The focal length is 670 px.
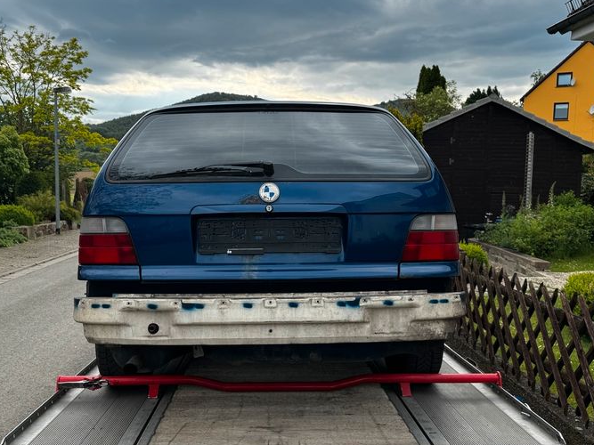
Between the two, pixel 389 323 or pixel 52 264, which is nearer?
pixel 389 323

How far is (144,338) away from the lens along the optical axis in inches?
111

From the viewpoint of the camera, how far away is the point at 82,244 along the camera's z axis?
10.0 ft

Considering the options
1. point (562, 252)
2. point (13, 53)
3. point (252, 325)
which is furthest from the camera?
point (13, 53)

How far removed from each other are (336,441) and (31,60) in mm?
30787

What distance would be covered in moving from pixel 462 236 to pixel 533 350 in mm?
14947

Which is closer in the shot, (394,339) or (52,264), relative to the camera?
(394,339)

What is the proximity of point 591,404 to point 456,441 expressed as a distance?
1.72 metres

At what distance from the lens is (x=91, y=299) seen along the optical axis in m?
2.87

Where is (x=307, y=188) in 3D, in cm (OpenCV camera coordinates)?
(5, -16, 306)

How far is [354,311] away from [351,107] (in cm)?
129

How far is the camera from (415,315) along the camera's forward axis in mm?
2916

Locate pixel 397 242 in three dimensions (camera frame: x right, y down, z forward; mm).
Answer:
(460, 92, 3071)

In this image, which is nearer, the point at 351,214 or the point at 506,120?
the point at 351,214

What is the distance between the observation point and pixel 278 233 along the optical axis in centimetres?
305

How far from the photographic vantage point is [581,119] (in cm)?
4668

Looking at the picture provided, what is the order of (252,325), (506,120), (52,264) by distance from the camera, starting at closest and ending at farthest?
1. (252,325)
2. (52,264)
3. (506,120)

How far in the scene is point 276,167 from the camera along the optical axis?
313cm

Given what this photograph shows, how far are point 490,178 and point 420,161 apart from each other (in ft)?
58.0

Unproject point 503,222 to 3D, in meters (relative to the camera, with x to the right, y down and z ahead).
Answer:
(4.52, -0.01, 14.77)

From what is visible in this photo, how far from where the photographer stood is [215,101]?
144 inches

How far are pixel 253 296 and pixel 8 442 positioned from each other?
114 centimetres

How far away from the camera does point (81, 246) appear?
3051 millimetres
